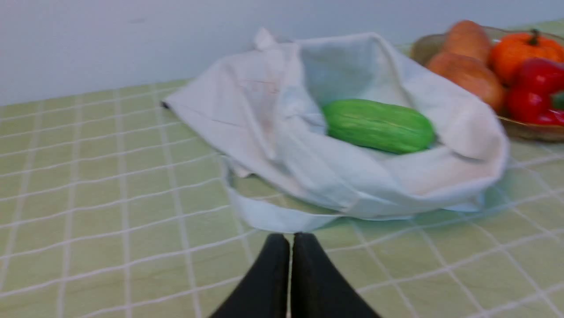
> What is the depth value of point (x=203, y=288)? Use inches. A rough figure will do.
11 inches
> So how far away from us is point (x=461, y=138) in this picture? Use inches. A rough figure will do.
15 inches
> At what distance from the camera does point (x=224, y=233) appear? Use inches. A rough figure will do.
13 inches
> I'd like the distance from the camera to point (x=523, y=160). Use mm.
402 millimetres
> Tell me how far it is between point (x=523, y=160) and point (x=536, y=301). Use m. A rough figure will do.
0.17 metres
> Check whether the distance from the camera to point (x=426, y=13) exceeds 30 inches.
no
